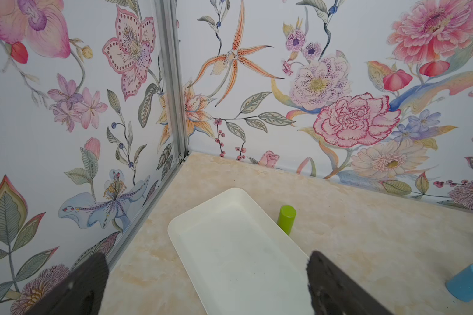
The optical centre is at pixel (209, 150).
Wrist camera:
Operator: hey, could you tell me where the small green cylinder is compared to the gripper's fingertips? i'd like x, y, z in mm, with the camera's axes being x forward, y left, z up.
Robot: (297, -151, -73)
